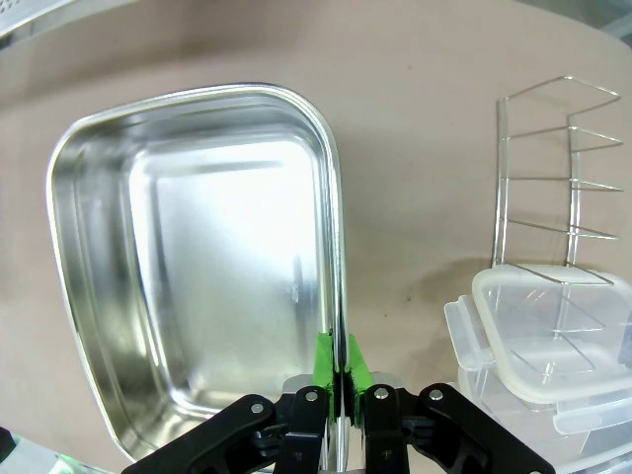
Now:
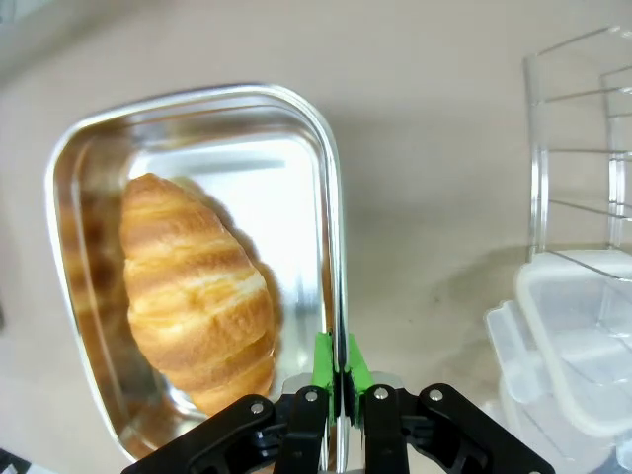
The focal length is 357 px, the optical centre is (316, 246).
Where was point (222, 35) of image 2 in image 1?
[247, 66]
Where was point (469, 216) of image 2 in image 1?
[439, 230]
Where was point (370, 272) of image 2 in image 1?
[354, 271]
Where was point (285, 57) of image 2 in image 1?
[298, 90]
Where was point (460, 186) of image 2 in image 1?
[433, 204]
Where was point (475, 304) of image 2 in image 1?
[442, 305]
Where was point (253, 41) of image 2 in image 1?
[272, 74]
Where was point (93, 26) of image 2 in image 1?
[134, 42]
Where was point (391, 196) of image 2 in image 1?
[375, 209]
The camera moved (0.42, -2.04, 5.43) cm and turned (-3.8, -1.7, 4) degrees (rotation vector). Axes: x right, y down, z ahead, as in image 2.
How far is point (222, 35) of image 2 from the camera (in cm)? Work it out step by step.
Match in image 1: (247, 66)
Lens distortion: too large to triangulate
Depth: about 22.7 cm
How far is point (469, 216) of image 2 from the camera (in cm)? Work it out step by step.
Match in image 1: (439, 230)
Lens distortion: too large to triangulate
Depth: about 24.7 cm
